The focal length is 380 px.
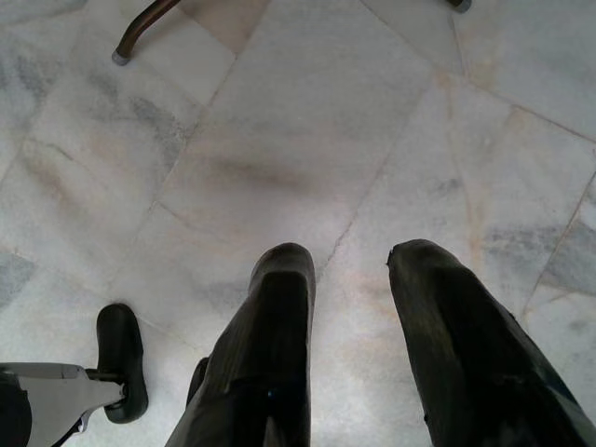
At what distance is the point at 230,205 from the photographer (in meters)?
0.651

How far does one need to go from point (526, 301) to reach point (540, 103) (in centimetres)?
34.7

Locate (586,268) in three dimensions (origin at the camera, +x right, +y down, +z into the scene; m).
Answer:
(0.498, 0.082, 0.635)

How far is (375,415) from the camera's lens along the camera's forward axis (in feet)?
2.041

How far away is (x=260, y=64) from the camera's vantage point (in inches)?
26.13

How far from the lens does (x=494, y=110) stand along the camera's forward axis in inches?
25.56

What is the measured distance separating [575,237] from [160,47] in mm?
811

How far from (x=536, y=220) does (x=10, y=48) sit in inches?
39.80

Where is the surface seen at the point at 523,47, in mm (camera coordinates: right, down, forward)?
(402, -308, 653)

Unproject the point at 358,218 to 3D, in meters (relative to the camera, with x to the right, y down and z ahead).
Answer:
(0.104, -0.004, 0.643)

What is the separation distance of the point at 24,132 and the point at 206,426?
79.1 centimetres

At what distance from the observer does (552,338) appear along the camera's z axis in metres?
0.630

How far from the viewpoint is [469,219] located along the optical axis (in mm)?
641

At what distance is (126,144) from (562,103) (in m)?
0.779

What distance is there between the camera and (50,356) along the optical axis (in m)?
0.646

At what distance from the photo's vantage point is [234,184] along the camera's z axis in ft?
2.142

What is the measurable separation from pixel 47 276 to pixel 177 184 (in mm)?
285

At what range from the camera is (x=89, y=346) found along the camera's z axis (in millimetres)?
645
